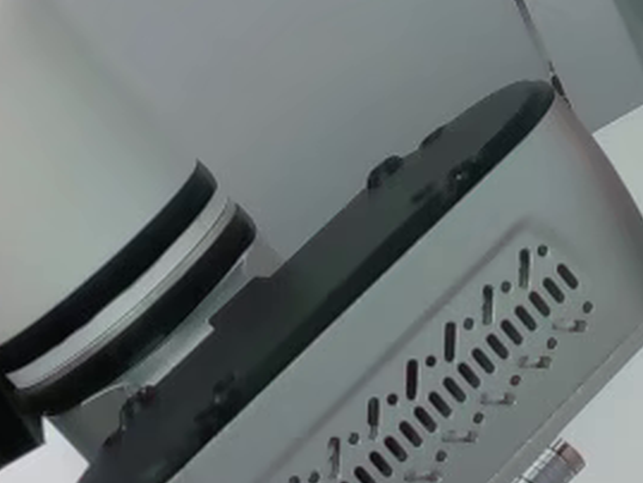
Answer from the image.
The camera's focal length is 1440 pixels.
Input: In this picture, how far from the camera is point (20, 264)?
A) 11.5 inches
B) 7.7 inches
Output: A)
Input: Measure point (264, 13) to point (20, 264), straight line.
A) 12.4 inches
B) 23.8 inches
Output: B)
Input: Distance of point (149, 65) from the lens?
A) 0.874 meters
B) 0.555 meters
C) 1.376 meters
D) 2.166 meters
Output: A)
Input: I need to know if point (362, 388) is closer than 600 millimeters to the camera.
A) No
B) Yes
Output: B)
